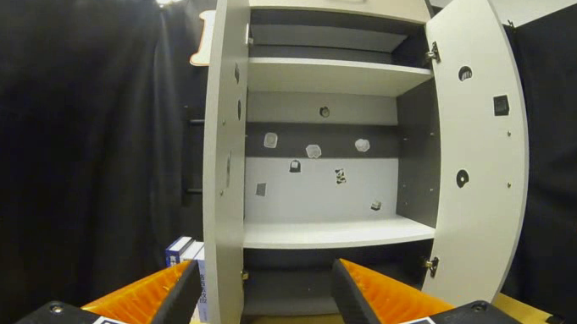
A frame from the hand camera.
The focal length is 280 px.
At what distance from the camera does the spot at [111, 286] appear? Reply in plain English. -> I'd say 63.3 cm.
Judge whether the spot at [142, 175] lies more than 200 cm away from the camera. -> nope
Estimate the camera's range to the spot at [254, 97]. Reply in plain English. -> It's 86.0 cm away.
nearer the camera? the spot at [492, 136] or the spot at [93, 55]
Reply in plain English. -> The spot at [492, 136] is the nearer one.
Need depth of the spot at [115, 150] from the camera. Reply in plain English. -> Depth: 74.0 cm.
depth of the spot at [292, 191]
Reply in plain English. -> About 87.4 cm.
